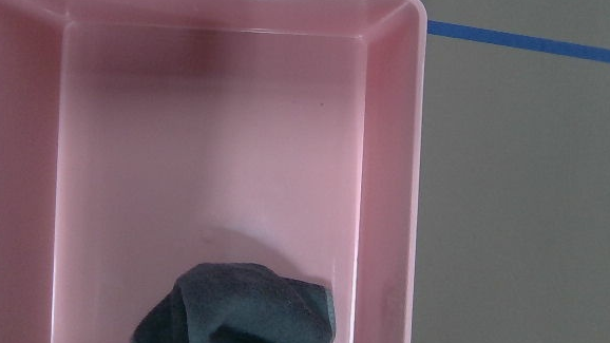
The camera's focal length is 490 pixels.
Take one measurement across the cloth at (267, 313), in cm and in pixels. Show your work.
Real size: about 13.4 cm
Endpoints: (148, 313), (334, 313)
Size in pixels = 334 - 148 = 186 px
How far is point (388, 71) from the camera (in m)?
0.317
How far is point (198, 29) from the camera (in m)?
0.356
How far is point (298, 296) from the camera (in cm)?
34.8
